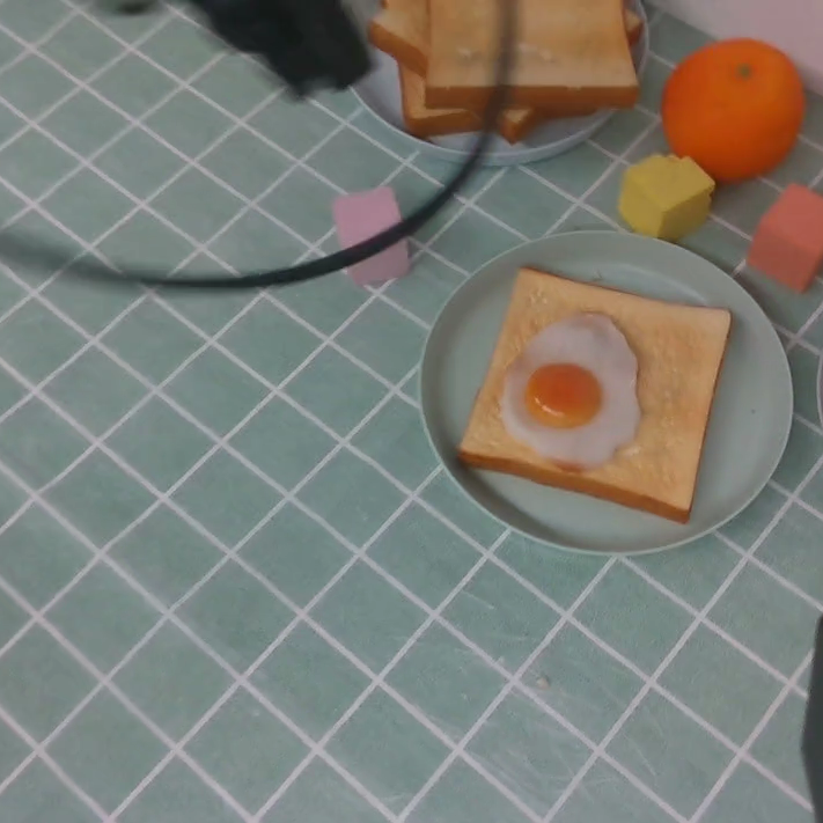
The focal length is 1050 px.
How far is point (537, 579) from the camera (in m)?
0.51
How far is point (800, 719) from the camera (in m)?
0.47
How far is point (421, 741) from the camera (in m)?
0.47
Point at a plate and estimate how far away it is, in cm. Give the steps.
Location: (637, 264)
Edge pixels: (420, 392), (792, 392)
Span in the image = 792 - 420 = 372 px
True span ≈ 18.8 cm
Depth = focal length · true span / span in the image = 1050 · 18.8 / 372 = 53.1 cm
